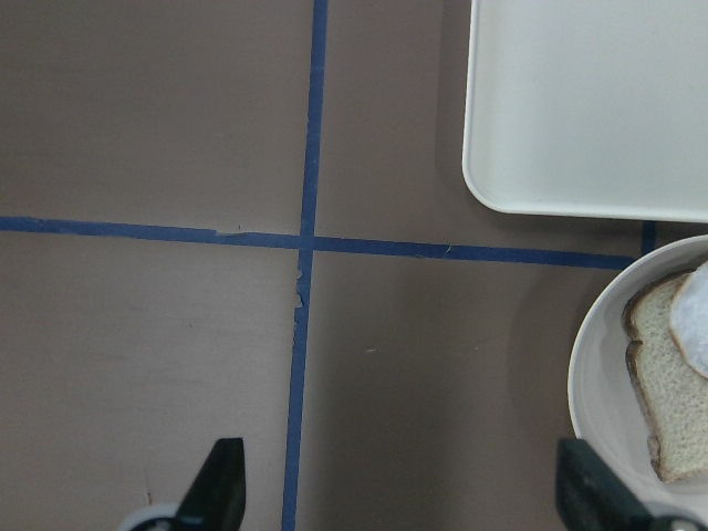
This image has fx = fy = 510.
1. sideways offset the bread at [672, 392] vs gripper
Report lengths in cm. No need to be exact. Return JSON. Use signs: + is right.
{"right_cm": 20}
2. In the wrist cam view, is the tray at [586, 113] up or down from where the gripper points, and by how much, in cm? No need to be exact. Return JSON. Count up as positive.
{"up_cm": 14}
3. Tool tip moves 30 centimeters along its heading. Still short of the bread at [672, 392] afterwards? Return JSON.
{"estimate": false}
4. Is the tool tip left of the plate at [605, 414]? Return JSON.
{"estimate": true}
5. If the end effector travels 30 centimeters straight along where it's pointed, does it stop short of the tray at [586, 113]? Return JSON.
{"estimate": false}
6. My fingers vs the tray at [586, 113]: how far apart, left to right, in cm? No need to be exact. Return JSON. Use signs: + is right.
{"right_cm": 14}
